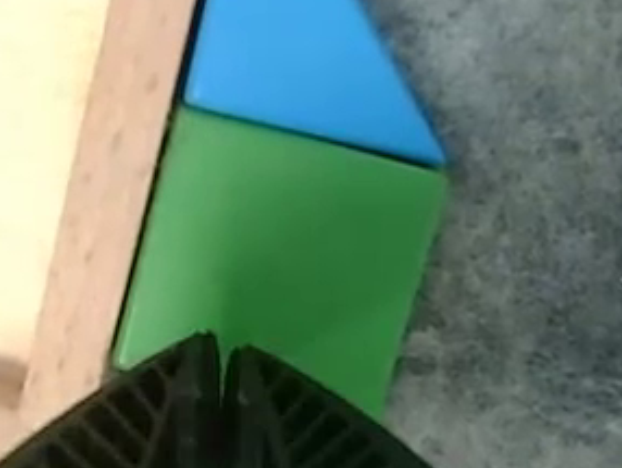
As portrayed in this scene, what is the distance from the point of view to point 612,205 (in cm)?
13.5

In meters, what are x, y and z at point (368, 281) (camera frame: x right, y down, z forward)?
(0.007, 0.006, 0.126)

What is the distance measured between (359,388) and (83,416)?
0.039 m

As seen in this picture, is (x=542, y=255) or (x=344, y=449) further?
(x=542, y=255)

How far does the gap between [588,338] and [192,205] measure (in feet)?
0.193

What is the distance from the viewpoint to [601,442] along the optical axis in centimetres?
14.1

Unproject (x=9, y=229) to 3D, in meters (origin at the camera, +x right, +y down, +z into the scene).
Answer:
(-0.040, -0.001, 0.131)

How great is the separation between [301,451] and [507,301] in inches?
1.77

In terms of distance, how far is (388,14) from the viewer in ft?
0.422

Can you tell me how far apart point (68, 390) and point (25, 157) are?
0.031 meters

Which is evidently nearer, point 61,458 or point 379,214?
point 61,458

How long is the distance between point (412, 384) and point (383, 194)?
0.031 m

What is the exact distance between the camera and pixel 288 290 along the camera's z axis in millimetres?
126

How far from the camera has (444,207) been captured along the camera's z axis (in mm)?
135

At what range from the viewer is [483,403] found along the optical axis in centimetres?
14.0

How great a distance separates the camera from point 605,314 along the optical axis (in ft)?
0.452

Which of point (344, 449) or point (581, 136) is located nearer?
point (344, 449)

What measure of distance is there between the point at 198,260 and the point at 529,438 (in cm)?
5.5

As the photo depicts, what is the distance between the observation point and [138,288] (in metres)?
0.126

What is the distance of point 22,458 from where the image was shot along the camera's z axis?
9.9 cm

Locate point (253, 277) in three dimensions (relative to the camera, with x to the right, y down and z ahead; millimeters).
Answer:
(-7, 6, 126)
